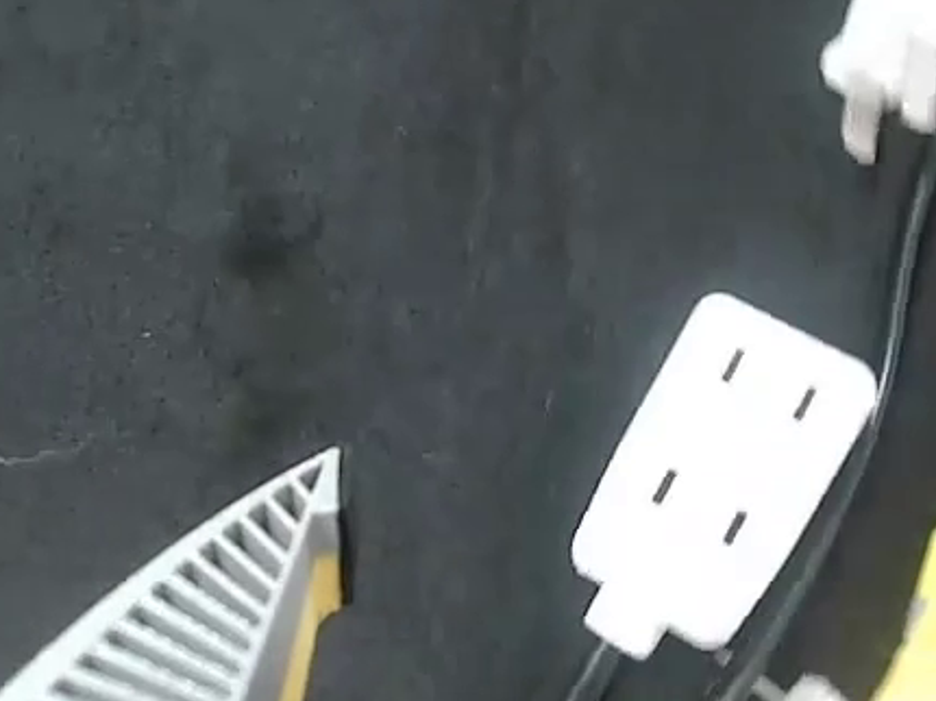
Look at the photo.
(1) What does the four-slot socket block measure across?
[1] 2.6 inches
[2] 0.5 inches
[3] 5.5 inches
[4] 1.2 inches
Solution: [4] 1.2 inches
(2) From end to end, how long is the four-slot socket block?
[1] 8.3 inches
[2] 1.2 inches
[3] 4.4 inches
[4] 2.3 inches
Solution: [4] 2.3 inches
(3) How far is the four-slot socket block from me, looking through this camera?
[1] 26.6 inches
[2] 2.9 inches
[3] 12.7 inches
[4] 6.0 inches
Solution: [4] 6.0 inches
